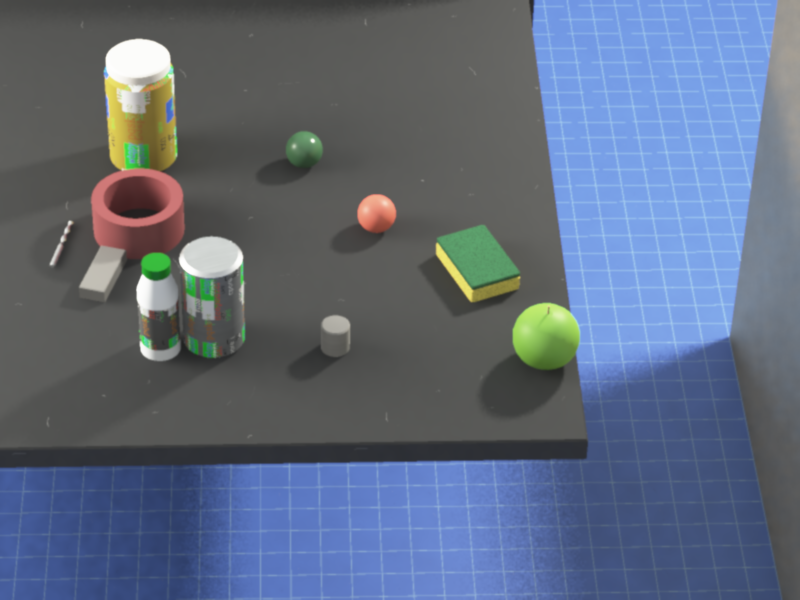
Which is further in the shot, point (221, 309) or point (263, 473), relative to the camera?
point (263, 473)

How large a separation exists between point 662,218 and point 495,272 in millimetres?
1136

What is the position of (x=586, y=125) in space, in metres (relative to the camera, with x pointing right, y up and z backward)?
(0.297, 0.278, -4.116)

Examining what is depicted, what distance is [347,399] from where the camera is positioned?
2.735m

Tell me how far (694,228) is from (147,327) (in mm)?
1392

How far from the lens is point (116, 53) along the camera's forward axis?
2.940m

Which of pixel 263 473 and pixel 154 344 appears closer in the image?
pixel 154 344

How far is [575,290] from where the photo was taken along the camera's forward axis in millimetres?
3819

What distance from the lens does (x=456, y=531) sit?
135.89 inches

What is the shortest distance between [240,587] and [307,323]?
0.657 metres

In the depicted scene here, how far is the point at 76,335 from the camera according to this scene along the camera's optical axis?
2.801 meters

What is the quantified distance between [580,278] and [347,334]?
1.120 metres

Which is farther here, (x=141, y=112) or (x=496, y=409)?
(x=141, y=112)

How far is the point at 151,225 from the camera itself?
286.9cm

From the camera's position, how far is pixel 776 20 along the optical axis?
132.48 inches

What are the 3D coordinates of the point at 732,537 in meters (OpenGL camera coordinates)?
(0.444, -0.317, -3.454)

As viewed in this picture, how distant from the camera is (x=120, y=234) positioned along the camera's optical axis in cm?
287.6
